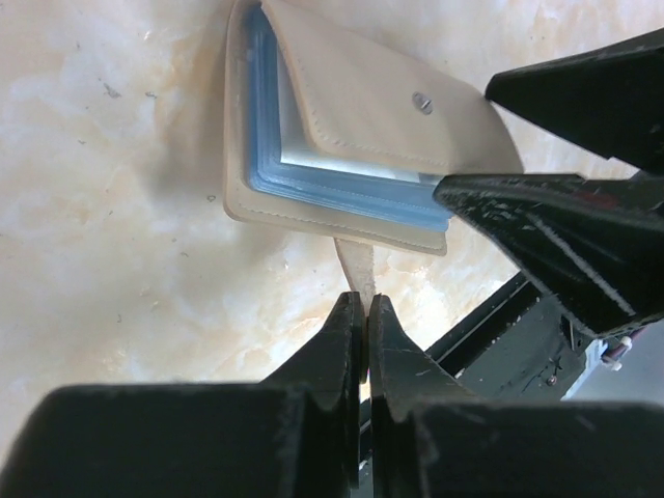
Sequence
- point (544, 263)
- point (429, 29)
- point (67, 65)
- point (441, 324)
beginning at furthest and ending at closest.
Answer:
1. point (441, 324)
2. point (429, 29)
3. point (544, 263)
4. point (67, 65)

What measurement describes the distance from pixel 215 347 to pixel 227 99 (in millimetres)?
95

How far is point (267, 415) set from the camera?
3.3 centimetres

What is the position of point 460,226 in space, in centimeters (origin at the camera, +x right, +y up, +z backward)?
(7.4, 1.3, -25.6)

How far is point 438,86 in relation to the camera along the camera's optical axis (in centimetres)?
16.8

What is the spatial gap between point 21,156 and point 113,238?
0.034 metres

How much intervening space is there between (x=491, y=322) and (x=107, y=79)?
0.851 feet

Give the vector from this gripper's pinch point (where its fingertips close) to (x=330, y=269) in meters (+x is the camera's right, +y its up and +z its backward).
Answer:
(-0.011, 0.010, -0.060)

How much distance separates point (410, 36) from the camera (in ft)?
0.675

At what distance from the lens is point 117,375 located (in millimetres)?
164

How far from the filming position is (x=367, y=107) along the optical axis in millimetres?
141

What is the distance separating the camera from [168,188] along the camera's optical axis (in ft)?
0.526

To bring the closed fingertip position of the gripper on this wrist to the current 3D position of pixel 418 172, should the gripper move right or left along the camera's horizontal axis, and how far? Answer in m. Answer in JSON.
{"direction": "right", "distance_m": 0.020}

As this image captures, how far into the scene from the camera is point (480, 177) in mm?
150

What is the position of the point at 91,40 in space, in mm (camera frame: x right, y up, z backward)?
(-72, 62, -139)

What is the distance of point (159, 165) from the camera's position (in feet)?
0.515

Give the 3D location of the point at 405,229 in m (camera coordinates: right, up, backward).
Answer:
(0.029, 0.008, -0.177)

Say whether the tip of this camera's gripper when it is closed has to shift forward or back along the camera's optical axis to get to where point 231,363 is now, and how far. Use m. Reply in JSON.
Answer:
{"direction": "forward", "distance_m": 0.040}

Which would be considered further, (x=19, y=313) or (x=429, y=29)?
(x=429, y=29)

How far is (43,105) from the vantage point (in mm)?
135

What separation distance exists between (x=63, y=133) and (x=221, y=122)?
4.9 cm

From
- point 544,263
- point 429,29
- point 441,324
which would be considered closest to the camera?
point 544,263

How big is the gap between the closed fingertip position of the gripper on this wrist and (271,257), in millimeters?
56

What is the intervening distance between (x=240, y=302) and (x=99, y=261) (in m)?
0.054

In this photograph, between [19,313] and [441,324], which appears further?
[441,324]

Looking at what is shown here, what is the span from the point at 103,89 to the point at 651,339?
1.910 ft

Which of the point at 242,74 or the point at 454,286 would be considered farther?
the point at 454,286
